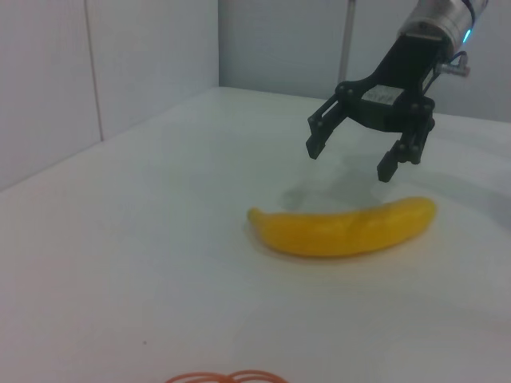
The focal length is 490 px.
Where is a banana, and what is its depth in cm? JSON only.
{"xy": [344, 229], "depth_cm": 40.7}
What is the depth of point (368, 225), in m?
0.41
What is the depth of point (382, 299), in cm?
37.1
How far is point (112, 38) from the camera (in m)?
0.61
